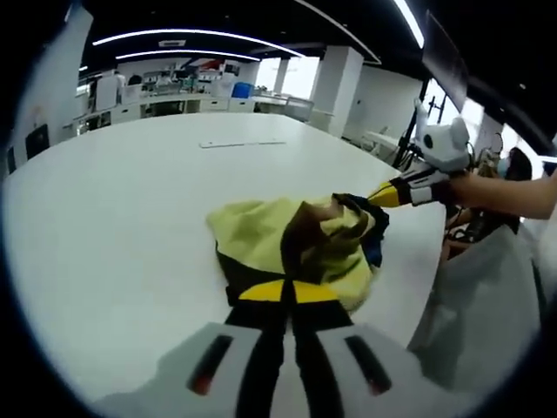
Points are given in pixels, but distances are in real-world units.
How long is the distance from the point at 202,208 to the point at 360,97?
569.1 centimetres

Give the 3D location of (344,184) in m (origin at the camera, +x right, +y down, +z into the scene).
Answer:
(0.142, -0.049, 0.436)

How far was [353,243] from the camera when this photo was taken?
7.16 inches

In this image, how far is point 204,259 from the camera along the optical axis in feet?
0.612

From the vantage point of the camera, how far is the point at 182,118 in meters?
0.712

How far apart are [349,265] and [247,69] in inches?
330.51

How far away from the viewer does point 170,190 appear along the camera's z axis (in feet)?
0.890

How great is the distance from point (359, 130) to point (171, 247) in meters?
5.554

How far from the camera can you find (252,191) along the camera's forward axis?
1.059ft

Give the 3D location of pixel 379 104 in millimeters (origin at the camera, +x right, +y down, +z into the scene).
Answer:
(2603, -2762, 4096)

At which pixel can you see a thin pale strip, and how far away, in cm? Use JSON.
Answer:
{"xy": [242, 143], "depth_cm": 52.8}

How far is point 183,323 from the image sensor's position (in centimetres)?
12.1

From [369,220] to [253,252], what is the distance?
0.145 m

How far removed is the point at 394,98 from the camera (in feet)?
12.293

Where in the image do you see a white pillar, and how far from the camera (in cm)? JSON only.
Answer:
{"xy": [336, 87], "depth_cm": 371.0}

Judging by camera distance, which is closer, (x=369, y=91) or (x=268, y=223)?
(x=268, y=223)

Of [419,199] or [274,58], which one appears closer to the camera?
[419,199]

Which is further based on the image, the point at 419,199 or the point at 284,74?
the point at 284,74

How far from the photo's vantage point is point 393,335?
142 mm

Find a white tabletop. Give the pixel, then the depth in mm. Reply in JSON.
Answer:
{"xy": [130, 200], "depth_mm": 223}

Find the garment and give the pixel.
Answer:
(296, 247)
